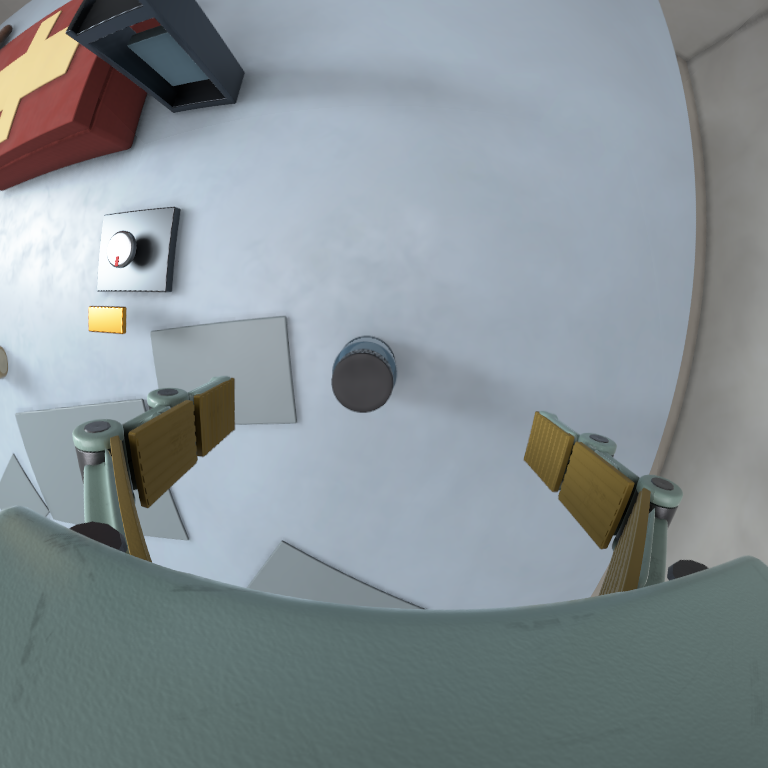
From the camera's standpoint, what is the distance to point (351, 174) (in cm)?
32.6

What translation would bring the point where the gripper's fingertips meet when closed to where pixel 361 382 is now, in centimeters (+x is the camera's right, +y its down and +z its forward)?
(-1.9, -2.3, 8.9)

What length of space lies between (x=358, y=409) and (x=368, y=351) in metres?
0.049

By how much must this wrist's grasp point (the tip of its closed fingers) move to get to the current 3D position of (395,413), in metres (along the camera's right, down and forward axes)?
(0.012, 0.011, 0.190)

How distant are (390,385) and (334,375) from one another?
0.046m

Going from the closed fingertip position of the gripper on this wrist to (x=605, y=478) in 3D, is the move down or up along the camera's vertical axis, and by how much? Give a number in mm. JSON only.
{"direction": "down", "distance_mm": 18}

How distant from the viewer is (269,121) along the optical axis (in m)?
0.307

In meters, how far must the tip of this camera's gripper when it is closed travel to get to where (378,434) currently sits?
0.199

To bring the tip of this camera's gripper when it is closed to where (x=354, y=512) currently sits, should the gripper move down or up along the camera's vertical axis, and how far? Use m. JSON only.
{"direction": "down", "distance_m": 0.138}

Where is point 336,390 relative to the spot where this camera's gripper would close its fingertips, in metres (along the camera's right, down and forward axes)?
(-0.039, -0.016, 0.090)

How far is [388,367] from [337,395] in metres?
0.048

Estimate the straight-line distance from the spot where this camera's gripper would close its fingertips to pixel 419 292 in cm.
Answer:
20.0

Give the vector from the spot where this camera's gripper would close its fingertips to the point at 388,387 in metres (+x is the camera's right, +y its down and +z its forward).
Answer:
(0.003, -0.019, 0.090)

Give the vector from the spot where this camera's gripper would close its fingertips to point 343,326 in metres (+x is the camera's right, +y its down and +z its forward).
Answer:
(-0.043, -0.082, 0.167)

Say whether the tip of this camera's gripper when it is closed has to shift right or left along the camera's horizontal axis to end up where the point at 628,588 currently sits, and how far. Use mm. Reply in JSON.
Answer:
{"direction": "right", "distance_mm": 54}

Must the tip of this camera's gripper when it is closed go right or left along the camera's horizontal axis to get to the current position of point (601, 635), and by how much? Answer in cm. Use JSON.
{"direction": "right", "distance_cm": 2.1}

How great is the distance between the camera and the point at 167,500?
1.362 feet

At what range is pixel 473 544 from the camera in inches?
17.11

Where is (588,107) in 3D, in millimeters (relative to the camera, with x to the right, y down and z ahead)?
(257, -347, 296)

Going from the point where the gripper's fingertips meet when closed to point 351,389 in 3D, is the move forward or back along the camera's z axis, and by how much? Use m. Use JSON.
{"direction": "forward", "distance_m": 0.090}
